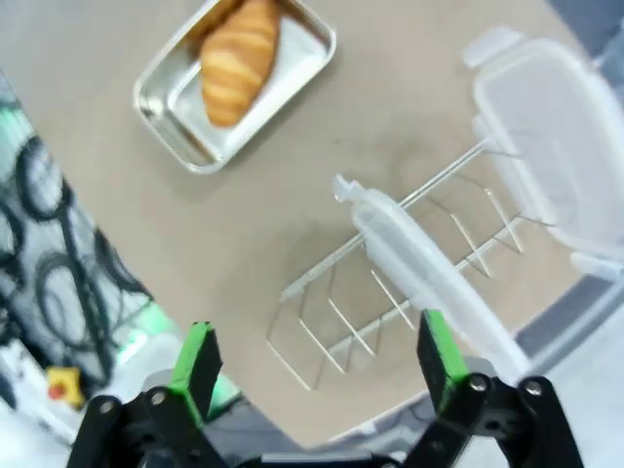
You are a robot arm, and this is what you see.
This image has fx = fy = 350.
Roughly how far is point (x=514, y=446) from point (x=134, y=115) in the actual scene? Give it in inches. Answer in JSON.

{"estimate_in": 17.4}

need distance point (x=565, y=317) to point (x=544, y=299)
Give it in inches. Answer in JSON.

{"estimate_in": 49.4}

Which is farther out, point (x=544, y=299) or point (x=565, y=317)? Answer in JSON.

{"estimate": "point (x=565, y=317)"}

